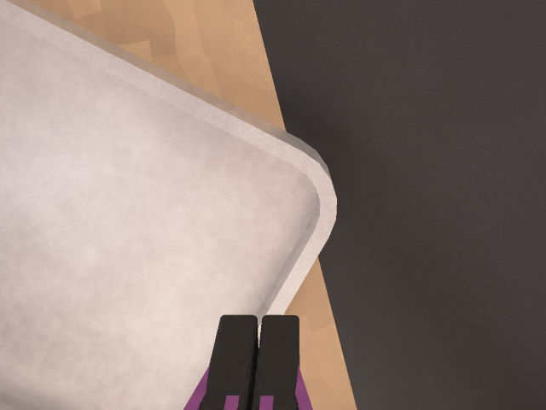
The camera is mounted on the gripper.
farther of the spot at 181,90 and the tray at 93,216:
tray at 93,216
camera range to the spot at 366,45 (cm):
24
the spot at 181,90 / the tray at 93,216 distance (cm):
8
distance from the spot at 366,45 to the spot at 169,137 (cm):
9
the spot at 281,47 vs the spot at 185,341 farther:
spot at 185,341
